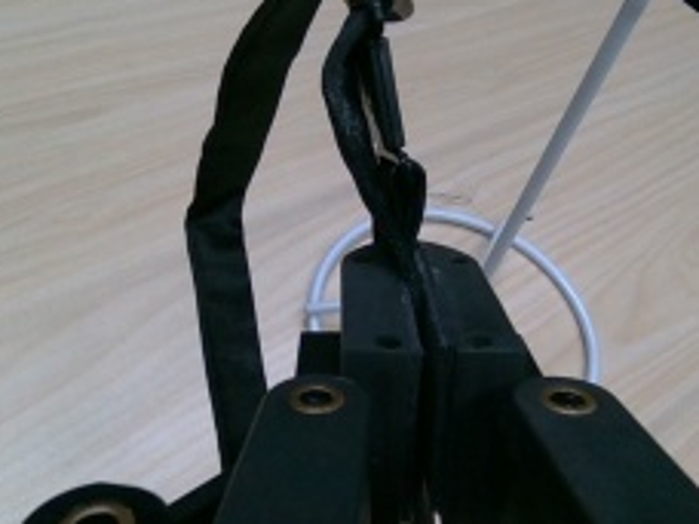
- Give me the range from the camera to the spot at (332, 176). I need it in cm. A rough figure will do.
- roughly 35 cm
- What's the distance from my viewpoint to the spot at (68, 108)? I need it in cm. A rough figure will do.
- roughly 35 cm
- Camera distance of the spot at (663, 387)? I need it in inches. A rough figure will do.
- roughly 12 in
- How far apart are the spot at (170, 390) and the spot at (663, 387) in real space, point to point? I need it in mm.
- roughly 225 mm
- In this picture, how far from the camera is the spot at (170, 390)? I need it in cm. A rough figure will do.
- roughly 27 cm
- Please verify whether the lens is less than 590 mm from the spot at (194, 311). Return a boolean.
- true
